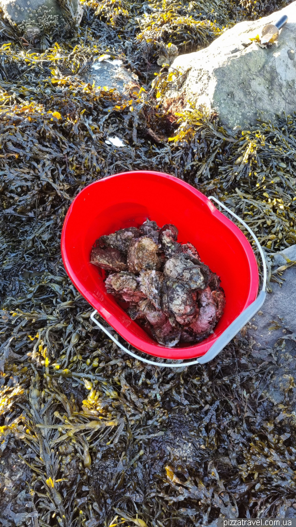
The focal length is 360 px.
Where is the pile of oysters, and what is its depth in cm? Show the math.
Position in the image: (160, 282)
Opposite edges: (108, 235), (212, 331)
Apparent size = √((212 - 108)² + (331 - 235)²) = 142 px
True size ≈ 24.4 cm
Distance from the camera = focal length · true size / apparent size = 360 · 24.4 / 142 = 61.9 cm
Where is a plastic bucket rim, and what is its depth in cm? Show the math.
Position in the image: (114, 321)
Opposite edges: (73, 200), (217, 335)
Apparent size = √((217 - 73)² + (335 - 200)²) = 197 px
True size ≈ 30.9 cm
Distance from the camera = focal length · true size / apparent size = 360 · 30.9 / 197 = 56.5 cm
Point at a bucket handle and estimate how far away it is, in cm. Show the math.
Position in the image: (227, 332)
Opposite edges: (152, 364), (266, 267)
Apparent size = √((266 - 152)² + (364 - 267)²) = 150 px
True size ≈ 20.9 cm
Distance from the camera = focal length · true size / apparent size = 360 · 20.9 / 150 = 50.2 cm
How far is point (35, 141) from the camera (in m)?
0.768
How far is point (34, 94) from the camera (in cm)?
84.6
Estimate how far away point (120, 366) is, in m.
0.656
